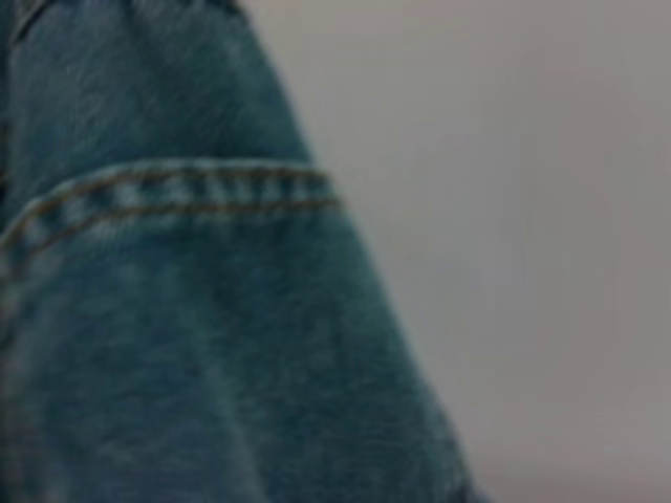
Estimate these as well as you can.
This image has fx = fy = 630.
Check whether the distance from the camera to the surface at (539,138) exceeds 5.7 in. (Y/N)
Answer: Y.
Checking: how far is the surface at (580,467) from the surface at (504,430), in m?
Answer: 0.043
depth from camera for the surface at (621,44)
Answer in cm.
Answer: 26.2
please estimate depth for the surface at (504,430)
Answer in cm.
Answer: 35.7
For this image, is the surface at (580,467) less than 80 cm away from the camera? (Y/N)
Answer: Y.
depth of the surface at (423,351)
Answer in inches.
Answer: 14.2
